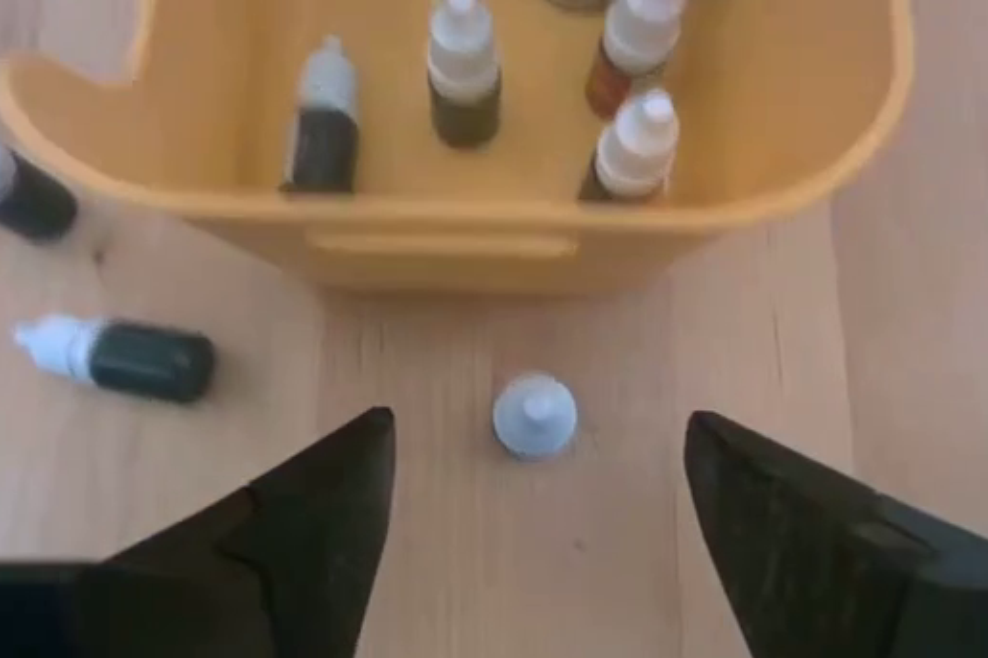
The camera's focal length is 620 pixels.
Input: Quick one: is the cap near 534,405 under 3 cm wide?
(1) Yes (2) No
Output: (1) Yes
Input: dist the cap near 534,405 to the yellow tray near 789,68?
(1) 16.8 cm (2) 8.4 cm (3) 33.7 cm
Output: (2) 8.4 cm
Input: The yellow tray near 789,68 — depth?
(1) 58.0 cm (2) 12.2 cm (3) 26.6 cm
Output: (2) 12.2 cm
